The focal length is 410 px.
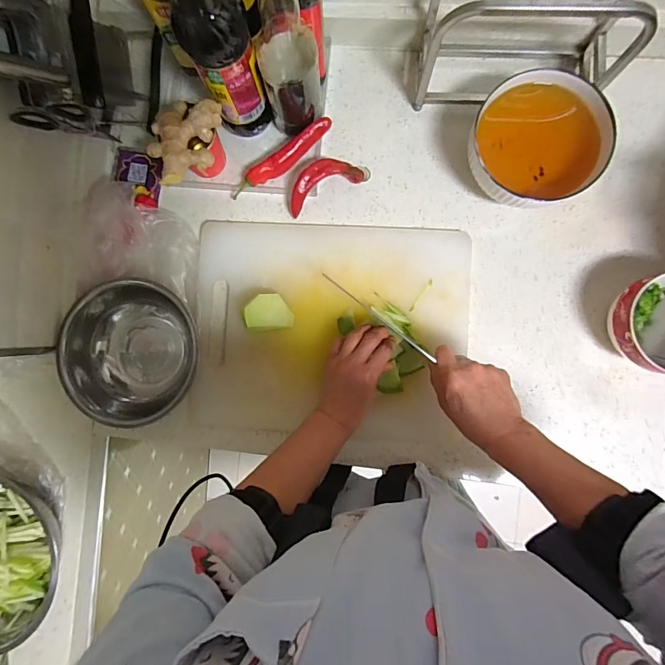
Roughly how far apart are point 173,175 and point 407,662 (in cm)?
49.4

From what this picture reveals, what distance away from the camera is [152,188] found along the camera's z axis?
0.568m

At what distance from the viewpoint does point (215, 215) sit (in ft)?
1.860

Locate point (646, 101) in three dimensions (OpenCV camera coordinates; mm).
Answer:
(414, -307, 552)

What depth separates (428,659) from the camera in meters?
0.190

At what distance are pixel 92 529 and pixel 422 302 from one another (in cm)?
59.2

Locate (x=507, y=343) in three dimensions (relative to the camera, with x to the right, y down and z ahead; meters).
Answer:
(0.232, 0.012, 0.559)

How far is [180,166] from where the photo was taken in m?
0.464

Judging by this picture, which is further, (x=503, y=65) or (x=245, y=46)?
(x=503, y=65)

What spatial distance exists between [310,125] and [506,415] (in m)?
0.426

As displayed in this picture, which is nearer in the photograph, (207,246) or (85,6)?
(85,6)

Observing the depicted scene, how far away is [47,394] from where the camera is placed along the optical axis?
0.569 metres

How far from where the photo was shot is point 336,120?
0.567 metres

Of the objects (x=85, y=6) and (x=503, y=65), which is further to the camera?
(x=503, y=65)

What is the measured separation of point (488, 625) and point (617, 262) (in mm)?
518

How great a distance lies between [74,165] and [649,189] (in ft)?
2.527

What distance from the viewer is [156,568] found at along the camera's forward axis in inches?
11.91

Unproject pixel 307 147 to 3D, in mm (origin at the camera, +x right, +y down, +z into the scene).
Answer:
(-35, -251, 537)

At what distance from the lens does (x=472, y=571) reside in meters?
0.245

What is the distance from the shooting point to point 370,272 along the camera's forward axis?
545mm

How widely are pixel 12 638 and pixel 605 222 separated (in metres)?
0.931
